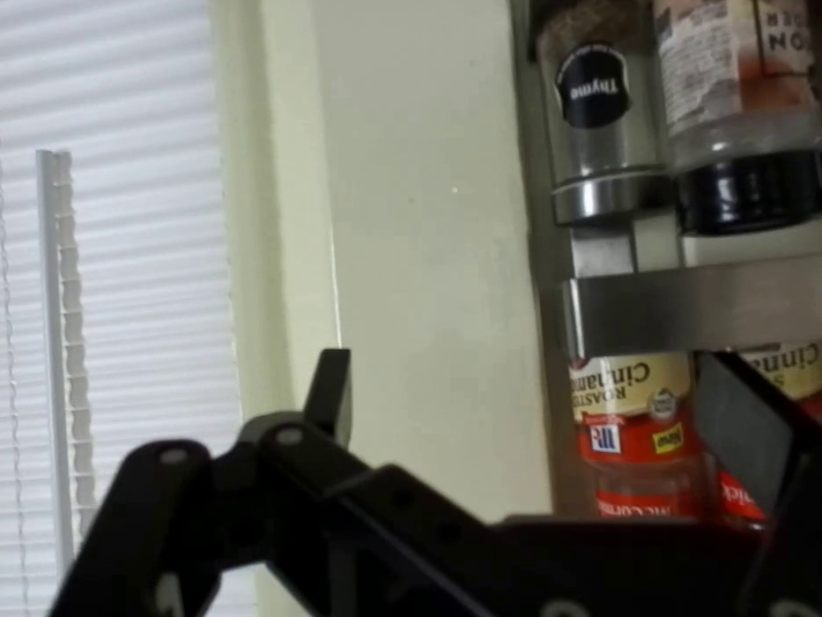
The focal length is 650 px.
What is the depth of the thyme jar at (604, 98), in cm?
22.2
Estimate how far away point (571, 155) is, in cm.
23.1
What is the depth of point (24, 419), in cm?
43.4
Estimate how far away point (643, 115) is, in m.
0.221
